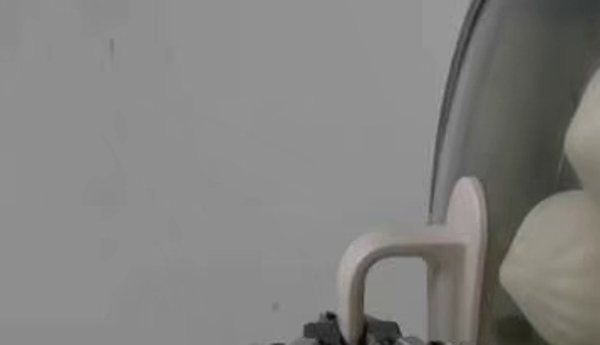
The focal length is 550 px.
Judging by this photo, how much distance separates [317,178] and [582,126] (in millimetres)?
303

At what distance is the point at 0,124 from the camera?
1.577 ft

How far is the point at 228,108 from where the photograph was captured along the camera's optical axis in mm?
478

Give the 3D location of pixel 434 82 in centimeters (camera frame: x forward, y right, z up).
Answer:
(47.5, 11.7, 7.7)

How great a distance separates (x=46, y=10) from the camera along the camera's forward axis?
475mm

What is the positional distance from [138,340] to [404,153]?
29.0 centimetres

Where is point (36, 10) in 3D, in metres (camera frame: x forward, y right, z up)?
(0.475, -0.221, 0.135)

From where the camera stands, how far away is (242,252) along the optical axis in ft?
1.593

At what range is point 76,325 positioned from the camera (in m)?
0.490

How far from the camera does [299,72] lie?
47.6 cm

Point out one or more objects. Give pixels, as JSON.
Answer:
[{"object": "cover", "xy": [584, 69]}]

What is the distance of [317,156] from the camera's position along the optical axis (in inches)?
18.90

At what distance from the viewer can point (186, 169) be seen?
0.482m

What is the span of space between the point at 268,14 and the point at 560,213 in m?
0.307

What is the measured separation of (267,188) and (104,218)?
0.144 metres
